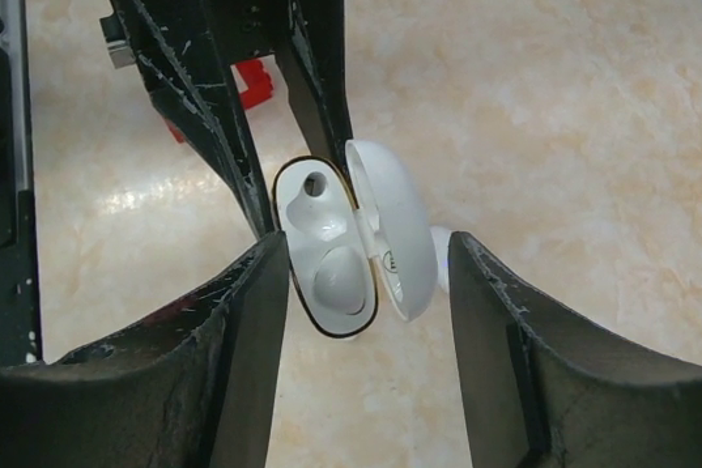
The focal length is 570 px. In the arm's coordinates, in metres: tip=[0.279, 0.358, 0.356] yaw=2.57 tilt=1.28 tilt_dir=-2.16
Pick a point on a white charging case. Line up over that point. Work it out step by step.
White charging case: pixel (354, 226)
Going straight down, the gripper lands at: (367, 251)
Offset right in the image: about -0.004 m
Offset up in the image: about 0.008 m
Image right, in the arm's axes = (cos(yaw), sin(yaw)) = (cos(2.57), sin(2.57)) = (-0.841, 0.541)
Image up, in the arm's axes = (-sin(yaw), cos(yaw)) = (-0.541, -0.841)
Move = offset right * image right + offset up * image up = -0.004 * (-0.841, 0.541) + 0.008 * (-0.541, -0.841) = (-0.001, -0.009) m
Target = tip + move = (0.279, 0.358) + (-0.001, -0.009) = (0.278, 0.349) m
Distance to move = sqrt((-0.001)^2 + (-0.009)^2) = 0.009 m
Lined up before the move (within 0.02 m)? 0.009 < 0.02, so yes
